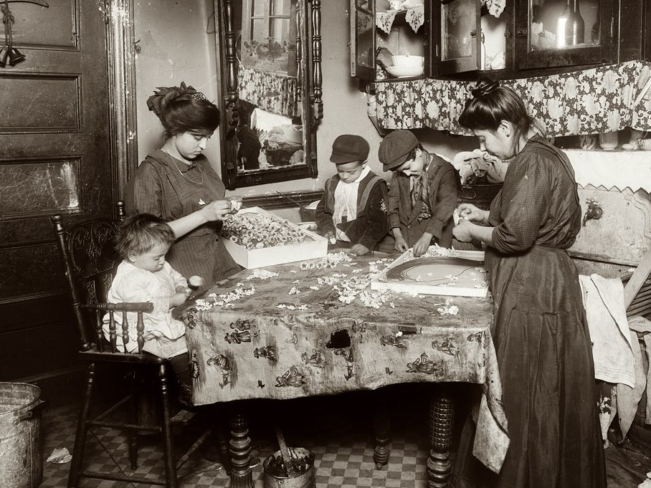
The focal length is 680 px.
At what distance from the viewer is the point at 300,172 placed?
5617mm

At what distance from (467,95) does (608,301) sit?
2.11m

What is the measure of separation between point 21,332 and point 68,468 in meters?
1.12

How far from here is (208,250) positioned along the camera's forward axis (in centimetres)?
372

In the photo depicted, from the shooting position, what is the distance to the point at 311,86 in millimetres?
5544

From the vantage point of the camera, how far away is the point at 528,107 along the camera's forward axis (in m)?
4.58

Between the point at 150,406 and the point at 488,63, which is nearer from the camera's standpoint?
the point at 150,406

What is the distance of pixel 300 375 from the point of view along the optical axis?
2831mm

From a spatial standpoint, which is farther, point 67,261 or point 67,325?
point 67,325

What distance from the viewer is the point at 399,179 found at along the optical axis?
15.6 feet

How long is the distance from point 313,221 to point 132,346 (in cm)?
235

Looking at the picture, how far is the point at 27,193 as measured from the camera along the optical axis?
449 cm

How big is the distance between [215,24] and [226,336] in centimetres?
289

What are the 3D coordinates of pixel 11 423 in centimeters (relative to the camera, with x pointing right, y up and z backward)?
(-156, -89, -345)

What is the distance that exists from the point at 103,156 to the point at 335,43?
2.17 meters

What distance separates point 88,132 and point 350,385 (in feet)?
9.36

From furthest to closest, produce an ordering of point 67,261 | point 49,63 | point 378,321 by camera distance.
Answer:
point 49,63
point 67,261
point 378,321

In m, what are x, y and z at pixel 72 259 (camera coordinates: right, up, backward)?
(-1.20, -0.07, -3.30)

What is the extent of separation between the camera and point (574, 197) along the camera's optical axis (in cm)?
291

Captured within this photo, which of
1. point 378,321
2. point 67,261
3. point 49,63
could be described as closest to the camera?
point 378,321

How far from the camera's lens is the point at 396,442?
4012 mm

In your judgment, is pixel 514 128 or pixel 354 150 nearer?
pixel 514 128

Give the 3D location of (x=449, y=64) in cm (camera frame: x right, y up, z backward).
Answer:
(94, 135, -506)
